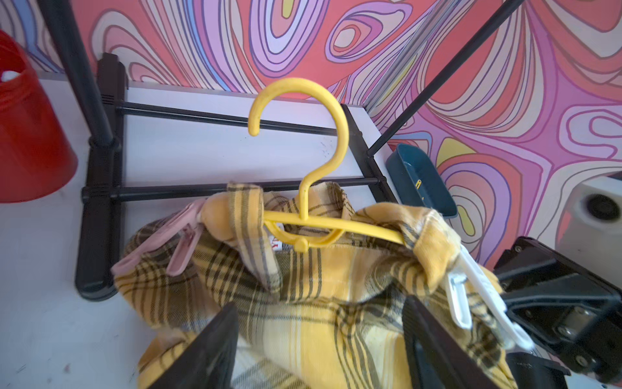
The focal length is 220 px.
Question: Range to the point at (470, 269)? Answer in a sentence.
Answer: The point at (470, 269) has a depth from the camera of 0.151 m.

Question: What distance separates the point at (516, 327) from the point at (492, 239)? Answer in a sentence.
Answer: The vector from the point at (516, 327) to the point at (492, 239) has a length of 0.590 m.

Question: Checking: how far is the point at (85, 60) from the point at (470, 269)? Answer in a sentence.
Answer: A straight line from the point at (85, 60) to the point at (470, 269) would be 0.396 m long.

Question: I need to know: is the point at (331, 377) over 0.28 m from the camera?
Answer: No

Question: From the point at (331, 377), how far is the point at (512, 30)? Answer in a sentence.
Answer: The real-world distance between the point at (331, 377) and the point at (512, 30) is approximately 0.795 m.

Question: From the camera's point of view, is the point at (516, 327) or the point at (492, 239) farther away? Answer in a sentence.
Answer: Of the point at (492, 239) and the point at (516, 327), the more distant from the viewpoint is the point at (492, 239).

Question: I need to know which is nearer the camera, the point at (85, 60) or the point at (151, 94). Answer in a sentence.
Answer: Of the point at (151, 94) and the point at (85, 60), the one nearer the lens is the point at (85, 60).

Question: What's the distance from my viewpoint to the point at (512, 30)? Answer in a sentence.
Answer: The point at (512, 30) lies at roughly 0.540 m from the camera.

